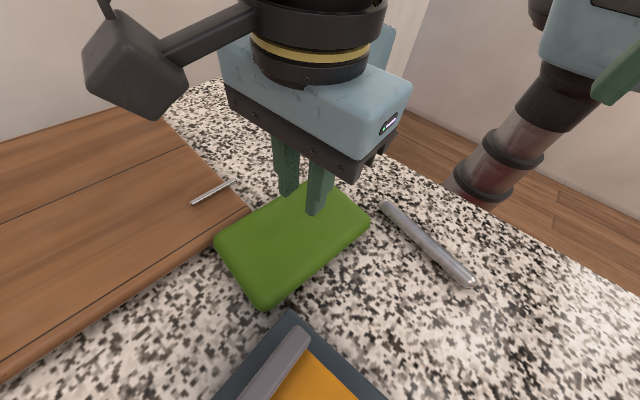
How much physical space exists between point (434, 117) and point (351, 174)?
2.23 metres

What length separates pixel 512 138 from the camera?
0.49 meters

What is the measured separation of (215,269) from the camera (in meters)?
0.25

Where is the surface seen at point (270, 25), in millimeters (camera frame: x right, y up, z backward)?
(-20, 70, -96)

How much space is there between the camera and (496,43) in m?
1.52

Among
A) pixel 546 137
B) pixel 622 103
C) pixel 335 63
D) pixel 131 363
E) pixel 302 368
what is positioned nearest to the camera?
pixel 335 63

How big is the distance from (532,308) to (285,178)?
0.979 ft

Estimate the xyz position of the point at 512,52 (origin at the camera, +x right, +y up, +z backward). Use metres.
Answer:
(1.203, 0.922, -1.496)

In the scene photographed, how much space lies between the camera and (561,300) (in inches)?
10.56

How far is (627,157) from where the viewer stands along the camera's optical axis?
1.45 meters

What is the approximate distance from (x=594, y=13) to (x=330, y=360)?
51.9 centimetres

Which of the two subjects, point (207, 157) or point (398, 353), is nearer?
point (398, 353)

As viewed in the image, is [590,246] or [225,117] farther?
[590,246]

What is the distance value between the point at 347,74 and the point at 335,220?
0.18 meters

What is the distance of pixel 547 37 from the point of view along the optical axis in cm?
36.1

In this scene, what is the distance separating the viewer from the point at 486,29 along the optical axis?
59.38 inches

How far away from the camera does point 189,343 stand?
8.34 inches

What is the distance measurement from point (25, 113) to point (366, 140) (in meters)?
0.59

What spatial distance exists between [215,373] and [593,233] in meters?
2.21

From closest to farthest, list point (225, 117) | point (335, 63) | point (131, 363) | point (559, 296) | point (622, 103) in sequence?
1. point (335, 63)
2. point (131, 363)
3. point (559, 296)
4. point (225, 117)
5. point (622, 103)

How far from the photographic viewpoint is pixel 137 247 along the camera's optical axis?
0.789ft

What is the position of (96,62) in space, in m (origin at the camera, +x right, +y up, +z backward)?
(-0.073, 0.045, -0.078)

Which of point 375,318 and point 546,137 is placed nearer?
point 375,318
